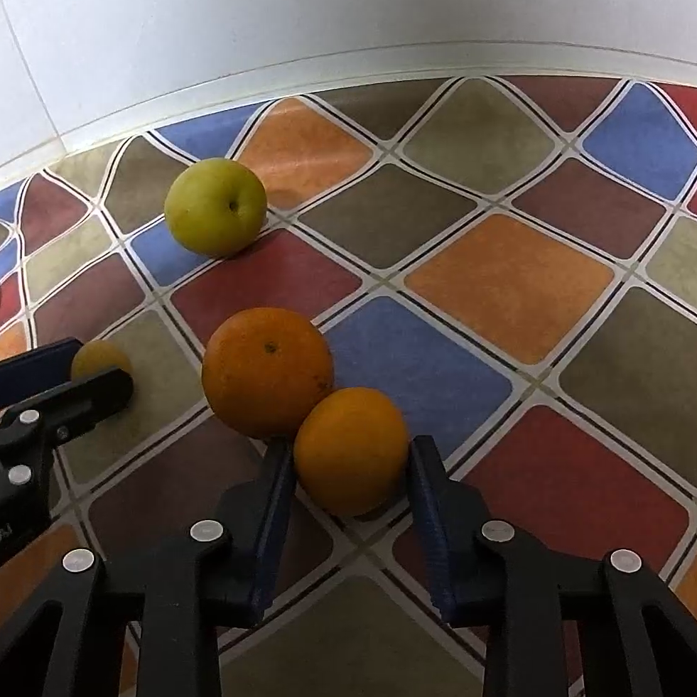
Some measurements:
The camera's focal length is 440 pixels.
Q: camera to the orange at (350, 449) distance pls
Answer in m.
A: It's 0.106 m away.
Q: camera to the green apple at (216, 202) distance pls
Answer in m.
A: It's 0.181 m away.
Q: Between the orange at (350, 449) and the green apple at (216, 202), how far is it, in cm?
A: Straight line: 12.8 cm.
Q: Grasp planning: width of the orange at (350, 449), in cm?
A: 3.0 cm
